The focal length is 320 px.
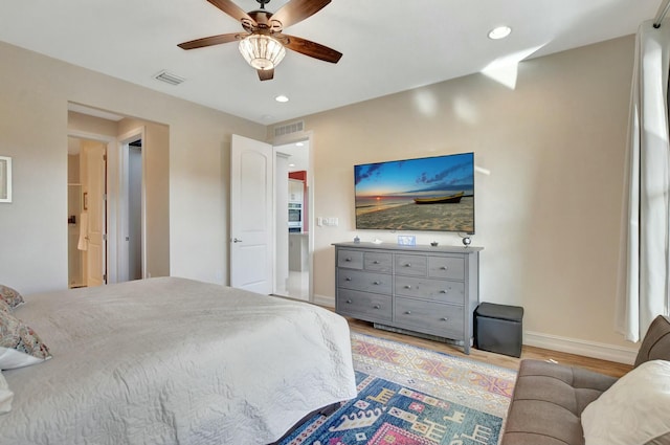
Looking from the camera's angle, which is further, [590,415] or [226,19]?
[226,19]

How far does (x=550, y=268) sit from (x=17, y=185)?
4.73 meters

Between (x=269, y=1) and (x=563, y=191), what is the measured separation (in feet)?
9.24

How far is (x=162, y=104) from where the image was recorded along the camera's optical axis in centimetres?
371

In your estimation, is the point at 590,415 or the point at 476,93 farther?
the point at 476,93

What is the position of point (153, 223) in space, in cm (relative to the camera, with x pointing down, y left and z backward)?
(1, 233, -407)

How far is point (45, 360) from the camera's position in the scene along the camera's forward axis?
1170 millimetres

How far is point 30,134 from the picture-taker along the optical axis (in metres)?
2.78

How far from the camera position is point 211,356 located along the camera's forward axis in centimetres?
132

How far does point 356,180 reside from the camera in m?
3.98

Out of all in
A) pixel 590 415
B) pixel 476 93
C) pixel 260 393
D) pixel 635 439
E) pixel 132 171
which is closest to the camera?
pixel 635 439

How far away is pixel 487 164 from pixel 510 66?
94cm

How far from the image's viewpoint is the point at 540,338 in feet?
9.58

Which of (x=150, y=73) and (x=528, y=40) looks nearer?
(x=528, y=40)

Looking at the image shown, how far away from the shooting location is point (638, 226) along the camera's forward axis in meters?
2.11

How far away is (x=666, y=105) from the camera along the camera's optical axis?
209 centimetres

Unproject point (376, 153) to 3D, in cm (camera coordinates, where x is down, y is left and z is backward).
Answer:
(-85, -51, -389)

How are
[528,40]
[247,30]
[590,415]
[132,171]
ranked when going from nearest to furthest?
[590,415]
[247,30]
[528,40]
[132,171]

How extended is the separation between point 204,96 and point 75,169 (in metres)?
4.08

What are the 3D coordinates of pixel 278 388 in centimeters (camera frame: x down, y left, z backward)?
(80, 27, -153)

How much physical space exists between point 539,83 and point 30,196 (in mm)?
4668

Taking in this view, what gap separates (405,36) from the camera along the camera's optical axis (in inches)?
100

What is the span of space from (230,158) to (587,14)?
3.89m
